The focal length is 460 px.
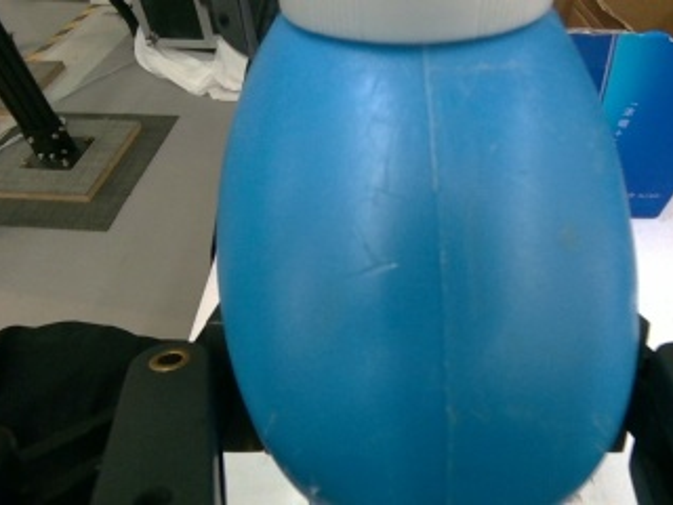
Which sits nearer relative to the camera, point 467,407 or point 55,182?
point 467,407

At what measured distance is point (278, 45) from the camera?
2.49 inches

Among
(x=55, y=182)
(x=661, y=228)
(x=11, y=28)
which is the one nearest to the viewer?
(x=661, y=228)

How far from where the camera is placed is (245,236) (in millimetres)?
65

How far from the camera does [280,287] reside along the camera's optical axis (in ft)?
0.202

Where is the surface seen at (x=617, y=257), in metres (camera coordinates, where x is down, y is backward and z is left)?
(0.001, -0.059, -0.038)

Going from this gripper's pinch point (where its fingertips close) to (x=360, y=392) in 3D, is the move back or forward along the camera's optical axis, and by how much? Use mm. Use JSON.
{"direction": "back", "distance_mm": 52}

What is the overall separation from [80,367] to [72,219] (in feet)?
3.752

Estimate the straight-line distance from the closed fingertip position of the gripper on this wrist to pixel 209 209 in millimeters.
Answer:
1341

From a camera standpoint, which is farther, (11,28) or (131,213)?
(11,28)

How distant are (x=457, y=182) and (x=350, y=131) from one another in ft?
0.048

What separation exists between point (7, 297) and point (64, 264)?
0.493 feet

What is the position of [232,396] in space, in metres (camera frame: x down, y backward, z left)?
(0.026, -0.083, 0.018)

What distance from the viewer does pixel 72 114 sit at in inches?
69.53

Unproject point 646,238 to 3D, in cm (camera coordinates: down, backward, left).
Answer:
(-1.2, -37.1, -26.4)

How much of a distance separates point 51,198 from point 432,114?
166.5 centimetres

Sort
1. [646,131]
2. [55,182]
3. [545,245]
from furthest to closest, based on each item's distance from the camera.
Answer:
[55,182] → [646,131] → [545,245]

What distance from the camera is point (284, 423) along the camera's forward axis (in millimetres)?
65

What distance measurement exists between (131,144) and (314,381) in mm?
1761

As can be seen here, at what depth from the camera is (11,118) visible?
68.54 inches

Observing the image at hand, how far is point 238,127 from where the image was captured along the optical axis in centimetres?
6.7

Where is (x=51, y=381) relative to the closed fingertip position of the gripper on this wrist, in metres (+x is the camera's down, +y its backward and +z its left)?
(0.104, -0.291, 0.258)

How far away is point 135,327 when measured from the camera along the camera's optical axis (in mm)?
1138

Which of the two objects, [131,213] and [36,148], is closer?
[131,213]

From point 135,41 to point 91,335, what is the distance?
1.916 metres

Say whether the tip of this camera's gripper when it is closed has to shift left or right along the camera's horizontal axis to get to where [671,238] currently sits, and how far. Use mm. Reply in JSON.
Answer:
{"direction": "right", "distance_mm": 269}

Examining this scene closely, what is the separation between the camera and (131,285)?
1.224 meters
